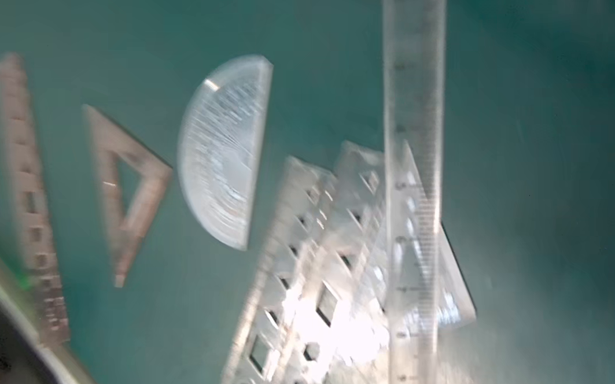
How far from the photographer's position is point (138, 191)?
0.305m

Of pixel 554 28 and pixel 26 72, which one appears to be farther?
pixel 26 72

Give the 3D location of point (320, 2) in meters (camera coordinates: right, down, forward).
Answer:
(0.011, -0.102, 0.246)

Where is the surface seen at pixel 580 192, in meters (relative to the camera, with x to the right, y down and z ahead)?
(0.127, -0.001, 0.160)

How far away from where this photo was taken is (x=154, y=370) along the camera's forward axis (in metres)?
0.282

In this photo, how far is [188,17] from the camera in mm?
298

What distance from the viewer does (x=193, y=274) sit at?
273mm

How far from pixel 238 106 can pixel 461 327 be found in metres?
0.185

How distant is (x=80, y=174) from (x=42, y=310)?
10.5 centimetres

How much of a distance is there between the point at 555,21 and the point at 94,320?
1.141 feet

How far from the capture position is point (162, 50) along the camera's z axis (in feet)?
1.005

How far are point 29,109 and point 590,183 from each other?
40.9cm

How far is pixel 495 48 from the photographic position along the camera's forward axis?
7.49 inches

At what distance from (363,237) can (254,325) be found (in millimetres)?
88

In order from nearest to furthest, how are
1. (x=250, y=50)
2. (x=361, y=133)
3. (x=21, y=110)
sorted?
(x=361, y=133) < (x=250, y=50) < (x=21, y=110)

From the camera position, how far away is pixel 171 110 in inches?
11.68

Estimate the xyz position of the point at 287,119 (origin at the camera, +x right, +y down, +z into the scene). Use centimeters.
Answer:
(-0.8, -3.9, 24.8)

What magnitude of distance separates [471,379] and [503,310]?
3.6 cm

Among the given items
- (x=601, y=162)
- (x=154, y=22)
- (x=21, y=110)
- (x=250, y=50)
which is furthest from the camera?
(x=21, y=110)

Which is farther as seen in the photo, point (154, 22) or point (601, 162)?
point (154, 22)

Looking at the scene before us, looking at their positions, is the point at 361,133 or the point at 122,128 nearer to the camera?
the point at 361,133

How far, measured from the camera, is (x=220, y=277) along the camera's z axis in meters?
0.261

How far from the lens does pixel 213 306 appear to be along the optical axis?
26.2 cm
